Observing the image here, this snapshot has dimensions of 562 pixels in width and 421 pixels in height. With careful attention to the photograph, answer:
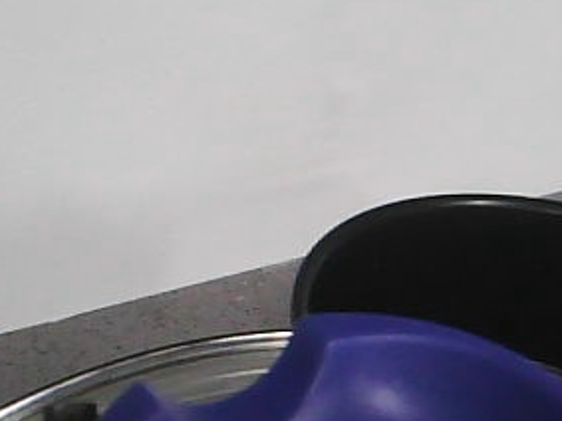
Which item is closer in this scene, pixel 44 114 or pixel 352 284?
pixel 352 284

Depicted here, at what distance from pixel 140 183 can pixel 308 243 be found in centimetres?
12.0

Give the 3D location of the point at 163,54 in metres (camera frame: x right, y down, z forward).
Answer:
(-0.051, -0.069, 0.437)

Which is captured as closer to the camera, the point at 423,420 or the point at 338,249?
the point at 423,420

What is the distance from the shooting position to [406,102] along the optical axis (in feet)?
1.762

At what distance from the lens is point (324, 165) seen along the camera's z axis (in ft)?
1.724

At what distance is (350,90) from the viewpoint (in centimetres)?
51.0

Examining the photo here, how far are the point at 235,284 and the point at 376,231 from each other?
0.689 ft

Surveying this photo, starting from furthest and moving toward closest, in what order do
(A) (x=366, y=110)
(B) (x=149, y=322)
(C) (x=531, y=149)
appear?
(C) (x=531, y=149) > (A) (x=366, y=110) > (B) (x=149, y=322)

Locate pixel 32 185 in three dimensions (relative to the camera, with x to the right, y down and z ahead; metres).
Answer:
(-0.106, -0.011, 0.433)

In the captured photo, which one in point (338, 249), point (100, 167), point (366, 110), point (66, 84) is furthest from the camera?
point (366, 110)

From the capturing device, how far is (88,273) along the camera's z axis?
0.473 metres

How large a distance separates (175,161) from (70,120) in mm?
60

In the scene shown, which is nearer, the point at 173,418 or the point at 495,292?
the point at 173,418

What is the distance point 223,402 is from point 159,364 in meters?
0.101

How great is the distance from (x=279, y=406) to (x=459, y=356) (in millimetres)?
19

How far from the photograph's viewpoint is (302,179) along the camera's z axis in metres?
0.521

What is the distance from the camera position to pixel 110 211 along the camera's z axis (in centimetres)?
46.2

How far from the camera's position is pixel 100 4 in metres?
0.409

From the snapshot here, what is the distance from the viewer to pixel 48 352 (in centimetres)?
45.2

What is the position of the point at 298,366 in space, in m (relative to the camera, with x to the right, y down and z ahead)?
(0.002, 0.015, 0.095)

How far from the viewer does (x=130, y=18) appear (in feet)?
1.375

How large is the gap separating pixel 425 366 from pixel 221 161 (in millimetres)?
393
